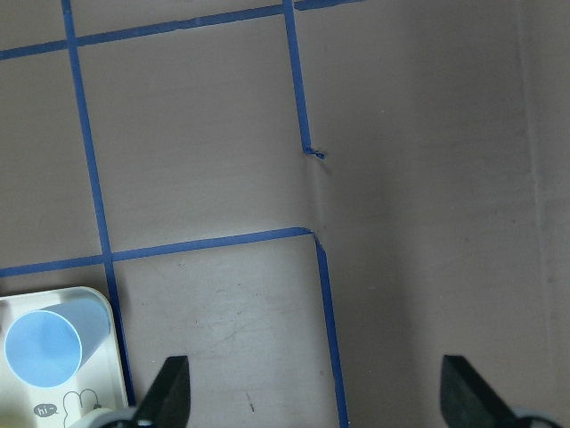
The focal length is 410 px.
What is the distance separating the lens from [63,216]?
46.6 cm

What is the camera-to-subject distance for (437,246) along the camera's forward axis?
454 millimetres

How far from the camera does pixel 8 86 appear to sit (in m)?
0.457

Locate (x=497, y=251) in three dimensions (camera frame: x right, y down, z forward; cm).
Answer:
(23.1, 4.0, 45.3)

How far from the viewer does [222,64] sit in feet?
1.470

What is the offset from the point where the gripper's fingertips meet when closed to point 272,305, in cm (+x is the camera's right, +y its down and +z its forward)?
(-2.8, 4.3, 30.5)

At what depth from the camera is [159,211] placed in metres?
0.462

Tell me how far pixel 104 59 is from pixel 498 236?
47.2 centimetres

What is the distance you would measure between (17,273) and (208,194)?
0.792 ft

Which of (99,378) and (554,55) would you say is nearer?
(554,55)

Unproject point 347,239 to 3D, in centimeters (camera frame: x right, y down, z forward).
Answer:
(6.7, 2.6, 45.7)

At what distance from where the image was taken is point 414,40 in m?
0.440

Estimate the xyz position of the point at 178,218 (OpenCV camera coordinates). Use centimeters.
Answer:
(-12.1, 0.2, 46.2)

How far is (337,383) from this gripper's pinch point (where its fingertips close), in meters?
0.339

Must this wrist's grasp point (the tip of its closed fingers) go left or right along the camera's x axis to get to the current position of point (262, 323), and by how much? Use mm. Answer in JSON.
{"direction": "left", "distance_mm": 41}

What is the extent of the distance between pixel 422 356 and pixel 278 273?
0.612 feet

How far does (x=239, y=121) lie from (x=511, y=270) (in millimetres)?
341

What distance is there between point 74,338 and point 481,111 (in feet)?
1.697

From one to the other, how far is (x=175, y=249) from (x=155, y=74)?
193mm

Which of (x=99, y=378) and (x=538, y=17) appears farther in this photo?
(x=99, y=378)

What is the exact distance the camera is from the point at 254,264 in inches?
18.20

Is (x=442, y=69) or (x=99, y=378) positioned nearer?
(x=442, y=69)

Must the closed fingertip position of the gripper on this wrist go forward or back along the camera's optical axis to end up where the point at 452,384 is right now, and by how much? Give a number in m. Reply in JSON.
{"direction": "back", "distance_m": 0.025}

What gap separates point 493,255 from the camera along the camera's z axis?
45.3 cm

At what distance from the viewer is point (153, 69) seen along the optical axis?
17.74 inches
